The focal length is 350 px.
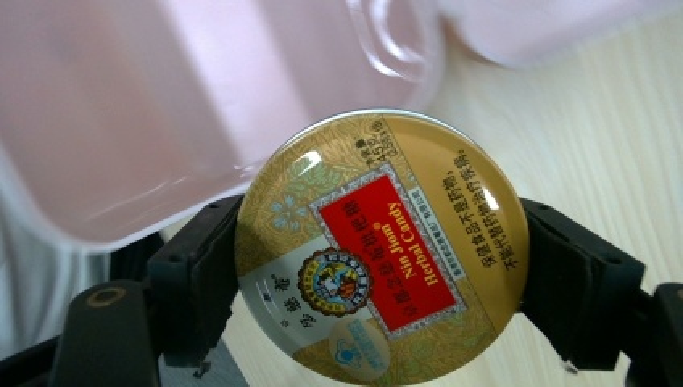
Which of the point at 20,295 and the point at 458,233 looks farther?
the point at 20,295

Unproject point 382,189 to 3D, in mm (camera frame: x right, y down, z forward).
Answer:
(8, -1, 68)

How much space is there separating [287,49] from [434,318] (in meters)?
0.208

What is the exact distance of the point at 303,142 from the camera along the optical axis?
0.068 m

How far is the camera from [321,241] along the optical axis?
7.1 centimetres

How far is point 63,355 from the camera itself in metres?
0.049

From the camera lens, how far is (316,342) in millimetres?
76

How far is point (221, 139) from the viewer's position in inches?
9.55

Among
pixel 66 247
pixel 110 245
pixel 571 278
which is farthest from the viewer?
pixel 66 247

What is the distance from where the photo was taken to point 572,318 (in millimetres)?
65

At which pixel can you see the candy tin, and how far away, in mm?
(382, 250), 71 mm

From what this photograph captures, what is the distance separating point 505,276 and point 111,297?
0.075 m

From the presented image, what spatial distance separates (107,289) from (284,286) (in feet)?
0.107

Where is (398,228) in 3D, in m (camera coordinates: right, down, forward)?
(0.011, 0.007, 0.069)

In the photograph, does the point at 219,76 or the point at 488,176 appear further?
the point at 219,76

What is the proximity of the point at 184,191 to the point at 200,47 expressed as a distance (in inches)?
3.89

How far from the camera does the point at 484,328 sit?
74 millimetres

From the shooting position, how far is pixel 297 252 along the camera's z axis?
72 millimetres
